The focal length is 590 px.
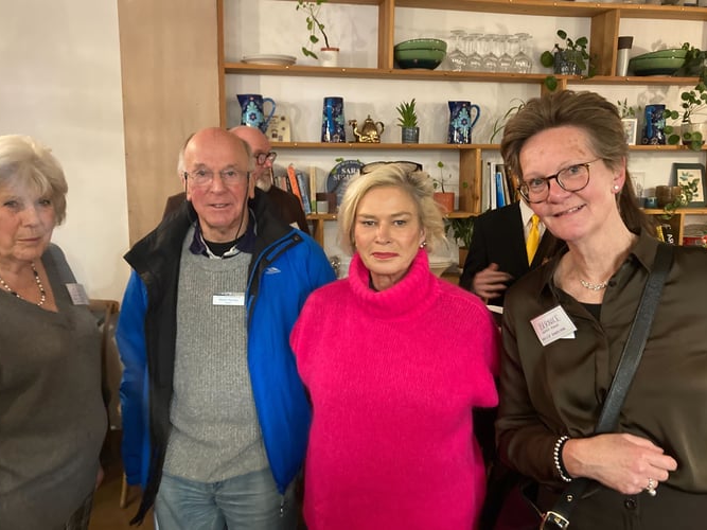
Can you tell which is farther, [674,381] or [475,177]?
[475,177]

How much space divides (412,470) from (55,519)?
3.03 feet

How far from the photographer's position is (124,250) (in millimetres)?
3699

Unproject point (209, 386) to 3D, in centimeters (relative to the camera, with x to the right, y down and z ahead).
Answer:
(-40, 34, 162)

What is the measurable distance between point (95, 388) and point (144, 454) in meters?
0.24

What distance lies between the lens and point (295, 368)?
1666 mm

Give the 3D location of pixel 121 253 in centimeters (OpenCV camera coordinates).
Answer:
(-147, -7, 370)

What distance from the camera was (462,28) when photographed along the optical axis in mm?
4010

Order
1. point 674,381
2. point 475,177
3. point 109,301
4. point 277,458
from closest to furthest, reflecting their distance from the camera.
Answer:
point 674,381
point 277,458
point 109,301
point 475,177

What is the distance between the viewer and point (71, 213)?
11.9ft

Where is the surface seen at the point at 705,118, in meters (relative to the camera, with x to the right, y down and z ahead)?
(2.56, -1.07, 4.30)

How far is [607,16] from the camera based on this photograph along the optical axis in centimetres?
392

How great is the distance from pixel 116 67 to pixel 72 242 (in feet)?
3.63

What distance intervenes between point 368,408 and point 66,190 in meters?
1.01

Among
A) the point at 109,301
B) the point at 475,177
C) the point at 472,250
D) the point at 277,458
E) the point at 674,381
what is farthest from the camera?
the point at 475,177

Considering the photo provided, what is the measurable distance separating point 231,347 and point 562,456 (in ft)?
2.91

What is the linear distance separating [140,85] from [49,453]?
2.61m

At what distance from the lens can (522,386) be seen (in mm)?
1419

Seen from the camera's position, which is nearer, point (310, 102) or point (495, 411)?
point (495, 411)

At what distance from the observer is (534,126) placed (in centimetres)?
136

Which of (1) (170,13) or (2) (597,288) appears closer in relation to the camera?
(2) (597,288)

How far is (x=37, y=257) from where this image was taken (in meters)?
1.49

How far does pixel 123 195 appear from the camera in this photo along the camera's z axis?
364 cm
